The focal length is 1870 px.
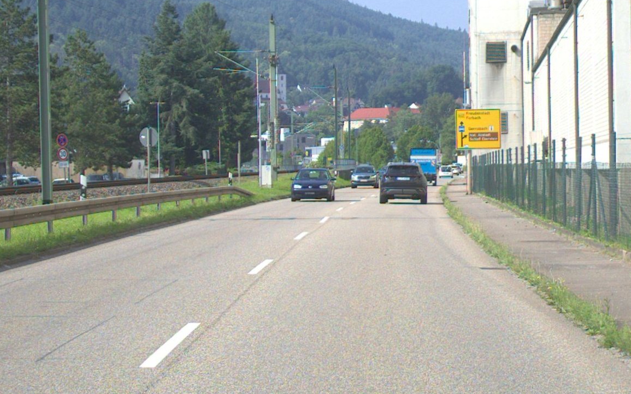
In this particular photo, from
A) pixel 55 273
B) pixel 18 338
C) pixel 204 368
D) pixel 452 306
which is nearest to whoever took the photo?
pixel 204 368

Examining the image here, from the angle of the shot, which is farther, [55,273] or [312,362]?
[55,273]

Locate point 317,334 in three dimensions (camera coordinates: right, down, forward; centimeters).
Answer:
(1, 126, 1724)

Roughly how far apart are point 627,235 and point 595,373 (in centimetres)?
1628

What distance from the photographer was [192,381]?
13381 millimetres

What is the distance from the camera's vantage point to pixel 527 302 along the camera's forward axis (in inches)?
844

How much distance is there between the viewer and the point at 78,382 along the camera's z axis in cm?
1336

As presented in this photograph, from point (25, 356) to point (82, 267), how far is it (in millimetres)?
12887

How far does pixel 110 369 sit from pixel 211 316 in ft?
16.3

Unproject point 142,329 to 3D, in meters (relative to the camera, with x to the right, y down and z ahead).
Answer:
(-1.62, 1.24, 17.65)

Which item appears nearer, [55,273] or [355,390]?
[355,390]

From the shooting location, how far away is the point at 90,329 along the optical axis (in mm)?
17564

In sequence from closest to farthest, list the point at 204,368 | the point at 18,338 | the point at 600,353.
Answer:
the point at 204,368
the point at 600,353
the point at 18,338

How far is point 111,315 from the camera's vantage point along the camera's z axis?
19008mm

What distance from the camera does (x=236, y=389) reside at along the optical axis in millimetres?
12989

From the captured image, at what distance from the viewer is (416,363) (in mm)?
14747

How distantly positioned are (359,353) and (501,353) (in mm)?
1201

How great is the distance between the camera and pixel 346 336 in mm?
17016

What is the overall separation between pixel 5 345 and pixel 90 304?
4.70 m

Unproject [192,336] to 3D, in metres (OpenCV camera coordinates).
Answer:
(-1.11, 1.24, 16.86)

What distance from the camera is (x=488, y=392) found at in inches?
510

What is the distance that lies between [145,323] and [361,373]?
4827 millimetres

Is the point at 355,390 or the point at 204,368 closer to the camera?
the point at 355,390
